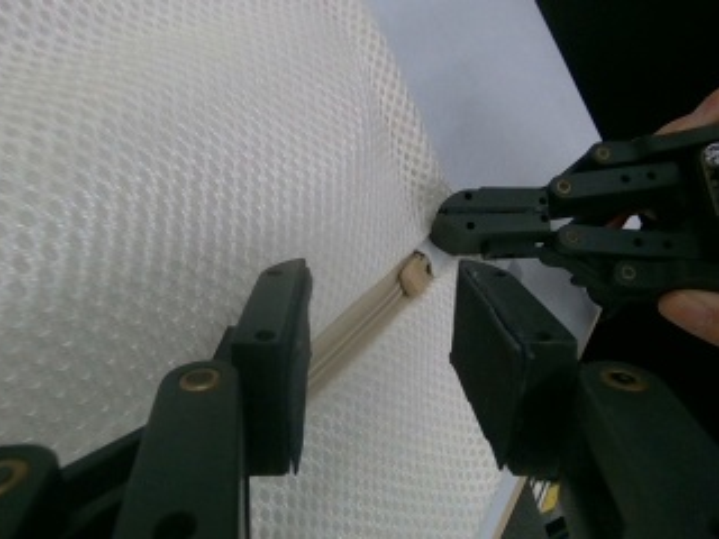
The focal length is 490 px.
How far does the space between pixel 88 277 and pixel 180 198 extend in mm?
28

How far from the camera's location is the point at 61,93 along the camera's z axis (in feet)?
0.341

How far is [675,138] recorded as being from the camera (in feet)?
0.596

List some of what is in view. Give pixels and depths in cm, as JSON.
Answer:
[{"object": "beige zipper", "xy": [353, 329], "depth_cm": 14.8}, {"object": "slider", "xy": [414, 272], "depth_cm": 17.1}]

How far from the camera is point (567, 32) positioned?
369 millimetres

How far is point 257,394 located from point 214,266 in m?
0.052

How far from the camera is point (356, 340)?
0.148m

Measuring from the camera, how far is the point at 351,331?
0.482 ft

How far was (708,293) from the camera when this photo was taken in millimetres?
170

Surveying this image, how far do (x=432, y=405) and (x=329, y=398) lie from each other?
0.048 meters

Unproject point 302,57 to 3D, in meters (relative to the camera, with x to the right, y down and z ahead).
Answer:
(-0.018, -0.067, 0.154)

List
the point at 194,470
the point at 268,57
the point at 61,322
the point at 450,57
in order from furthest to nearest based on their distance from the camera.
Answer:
the point at 450,57 > the point at 268,57 > the point at 61,322 > the point at 194,470

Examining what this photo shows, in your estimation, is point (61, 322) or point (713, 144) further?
point (713, 144)

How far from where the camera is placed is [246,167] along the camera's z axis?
12.8 cm

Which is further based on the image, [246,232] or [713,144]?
[713,144]

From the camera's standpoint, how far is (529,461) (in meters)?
0.076

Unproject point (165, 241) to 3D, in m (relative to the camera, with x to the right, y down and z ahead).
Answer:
(-0.045, -0.006, 0.109)

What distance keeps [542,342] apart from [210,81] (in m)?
0.107
